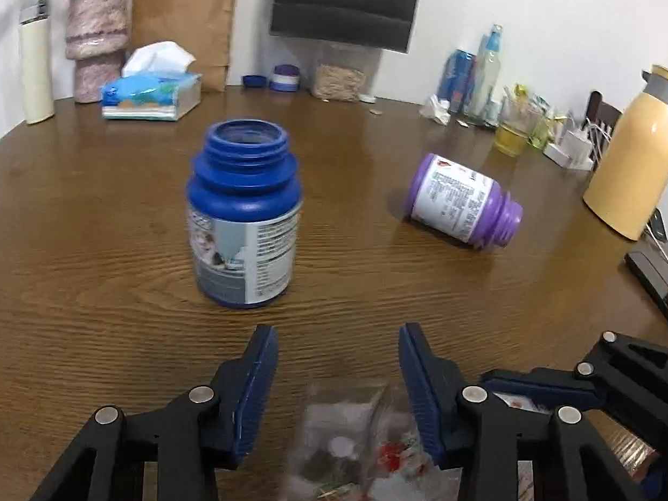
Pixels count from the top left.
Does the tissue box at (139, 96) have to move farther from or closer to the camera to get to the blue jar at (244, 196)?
closer
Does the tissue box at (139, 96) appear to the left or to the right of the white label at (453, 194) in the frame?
left
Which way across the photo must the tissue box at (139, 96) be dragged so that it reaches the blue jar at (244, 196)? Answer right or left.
right
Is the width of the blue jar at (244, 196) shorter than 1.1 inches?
no
